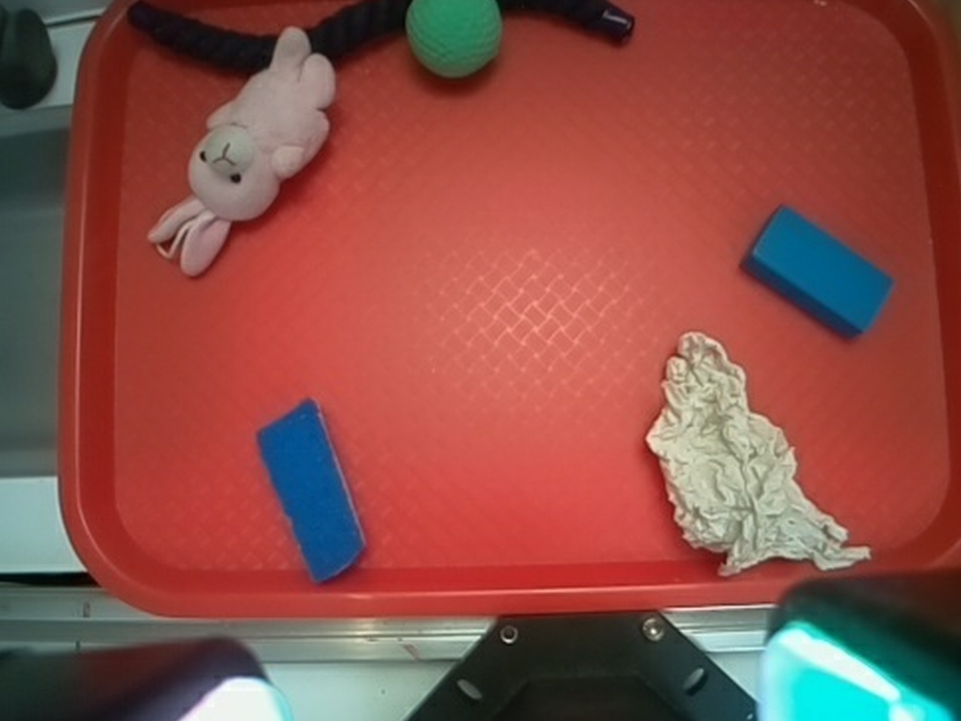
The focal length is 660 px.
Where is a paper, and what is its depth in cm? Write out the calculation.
Location: (739, 465)
Opposite edges: (674, 518), (786, 439)
Apparent size = √((786 − 674)² + (518 − 439)²) = 137 px
True size ≈ 6.1 cm
Depth = focal length × true size / apparent size = 660 × 6.1 / 137 = 29.4 cm
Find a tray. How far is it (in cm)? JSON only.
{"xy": [523, 356], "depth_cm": 29.7}
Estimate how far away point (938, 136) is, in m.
0.30
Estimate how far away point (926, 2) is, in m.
0.30
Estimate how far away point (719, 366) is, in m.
0.29
